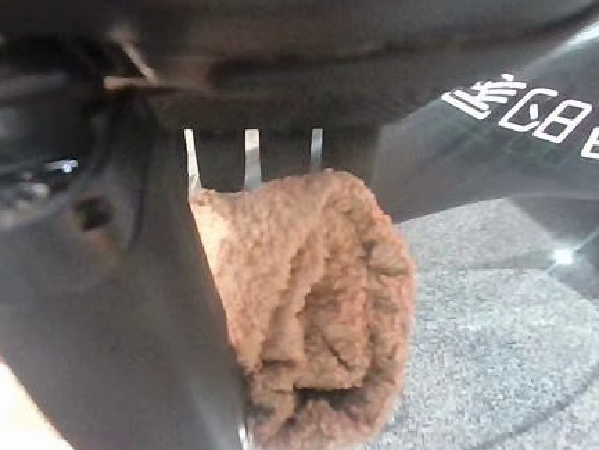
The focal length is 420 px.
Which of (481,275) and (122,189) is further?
(481,275)

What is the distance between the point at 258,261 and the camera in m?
0.084

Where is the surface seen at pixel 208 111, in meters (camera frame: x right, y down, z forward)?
(-0.015, -0.019, 0.068)

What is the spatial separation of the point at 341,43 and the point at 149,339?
0.175 feet

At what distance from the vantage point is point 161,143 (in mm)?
65

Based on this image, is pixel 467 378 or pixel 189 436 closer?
pixel 189 436

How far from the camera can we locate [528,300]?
47.6 centimetres

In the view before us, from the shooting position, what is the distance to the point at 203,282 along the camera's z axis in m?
0.075

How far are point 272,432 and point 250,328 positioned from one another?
24 millimetres

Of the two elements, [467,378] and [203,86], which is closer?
[203,86]

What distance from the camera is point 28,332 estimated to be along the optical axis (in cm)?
6.0

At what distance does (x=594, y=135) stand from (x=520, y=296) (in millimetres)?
348

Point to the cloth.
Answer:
[316,302]

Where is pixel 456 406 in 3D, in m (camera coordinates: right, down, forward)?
(0.161, 0.187, 0.447)

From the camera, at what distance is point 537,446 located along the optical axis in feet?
1.341

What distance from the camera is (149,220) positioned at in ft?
0.203

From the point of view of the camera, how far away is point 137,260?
61 mm

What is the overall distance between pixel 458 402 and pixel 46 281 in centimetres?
47.3
